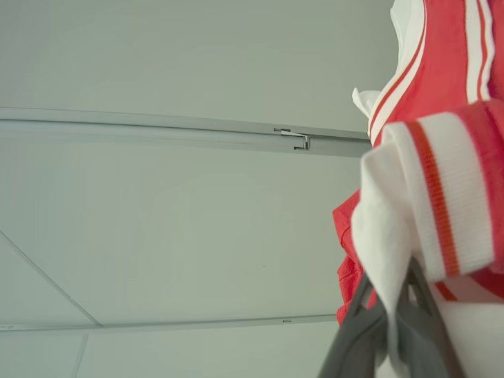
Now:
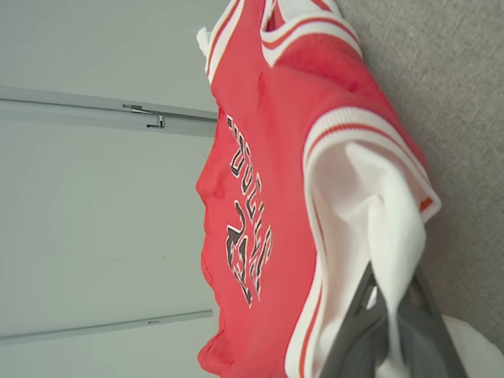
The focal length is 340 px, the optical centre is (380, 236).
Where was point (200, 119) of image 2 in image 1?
[343, 139]
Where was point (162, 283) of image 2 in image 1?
[296, 289]
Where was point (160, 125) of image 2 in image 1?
[306, 147]
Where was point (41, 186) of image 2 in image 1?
[202, 204]
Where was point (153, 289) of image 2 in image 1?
[288, 294]
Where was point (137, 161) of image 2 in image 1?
[283, 181]
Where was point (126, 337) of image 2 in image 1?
[262, 334]
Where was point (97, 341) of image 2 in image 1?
[239, 335]
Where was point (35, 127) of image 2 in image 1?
[199, 153]
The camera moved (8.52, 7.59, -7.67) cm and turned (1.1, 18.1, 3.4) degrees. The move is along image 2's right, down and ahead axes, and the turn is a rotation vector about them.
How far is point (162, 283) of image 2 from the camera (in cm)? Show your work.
Match in image 1: (296, 289)
Lens distortion: small
Corrected for the turn = (296, 289) rotated by (-1.1, -18.1, -3.4) degrees = (171, 313)
Shift in y = 313 - 283 = 30 px
Pixels from centre = 313 - 236 = 77 px
Depth = (focal length × move down - pixels from centre × move ahead) / shift = (340 × 7.59 - 77 × (-7.67)) / 30 = (2580.6 - (-590.59)) / 30 = 3171.19 / 30 = 105.7 cm
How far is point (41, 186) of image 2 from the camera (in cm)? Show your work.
Match in image 1: (202, 204)
Lens distortion: too large to triangulate
Depth by eye ≈ 66.5 cm
